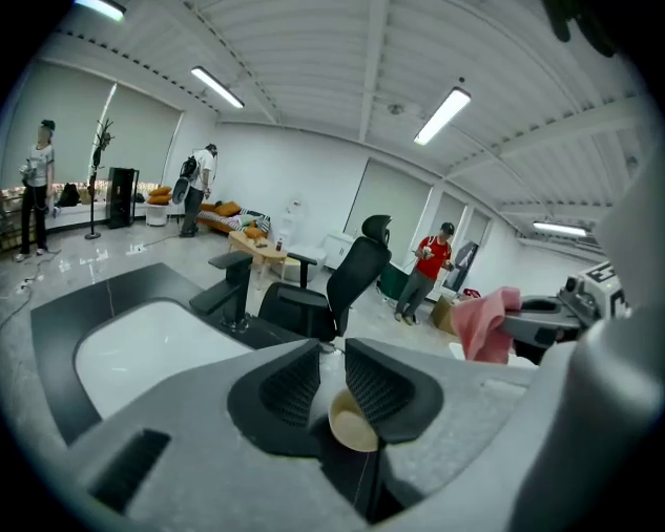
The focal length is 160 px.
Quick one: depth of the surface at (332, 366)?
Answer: 34 centimetres
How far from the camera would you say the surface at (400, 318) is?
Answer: 231 centimetres
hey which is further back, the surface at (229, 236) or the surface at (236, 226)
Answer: the surface at (236, 226)
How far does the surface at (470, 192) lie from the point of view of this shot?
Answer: 263 centimetres
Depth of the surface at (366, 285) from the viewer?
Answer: 84 centimetres
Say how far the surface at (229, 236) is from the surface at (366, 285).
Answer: 201 centimetres
